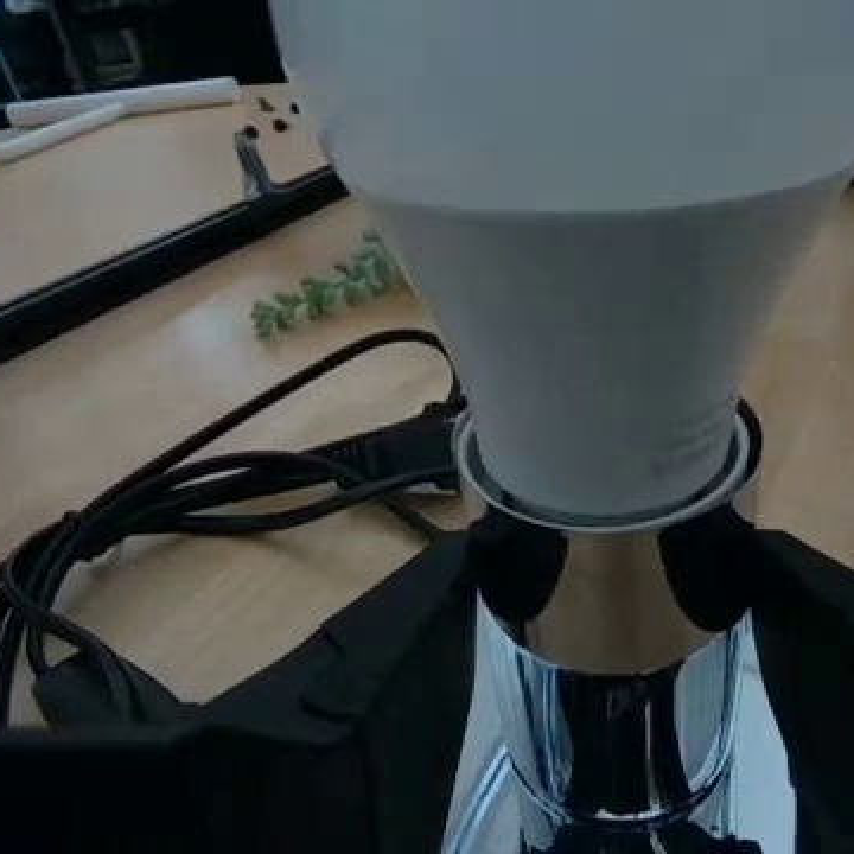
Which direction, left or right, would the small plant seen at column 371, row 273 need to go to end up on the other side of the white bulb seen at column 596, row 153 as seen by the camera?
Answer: right
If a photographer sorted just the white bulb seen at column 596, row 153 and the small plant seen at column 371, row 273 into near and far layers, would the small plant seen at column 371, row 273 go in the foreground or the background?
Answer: the background
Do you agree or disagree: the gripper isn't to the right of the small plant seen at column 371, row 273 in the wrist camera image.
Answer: disagree
